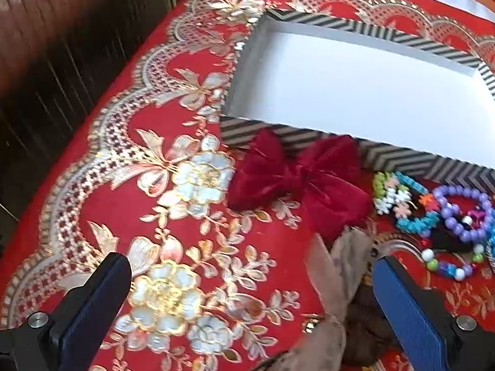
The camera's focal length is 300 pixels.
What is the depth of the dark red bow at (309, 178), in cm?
23.6
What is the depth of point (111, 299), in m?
0.093
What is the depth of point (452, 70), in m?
0.353
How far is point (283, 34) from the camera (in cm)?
38.2
